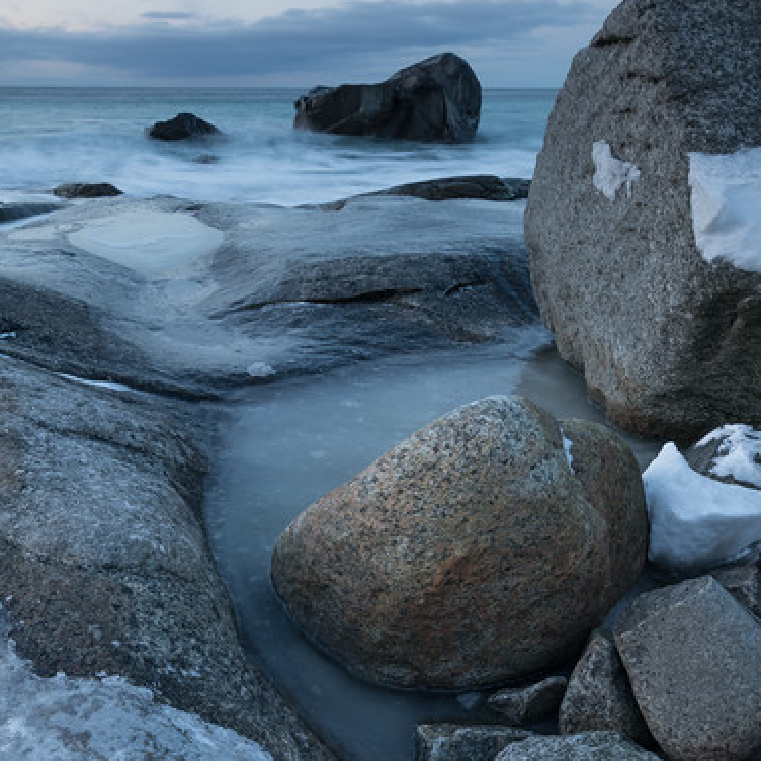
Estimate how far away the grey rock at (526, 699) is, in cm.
251.6
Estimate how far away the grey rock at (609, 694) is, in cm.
235.0
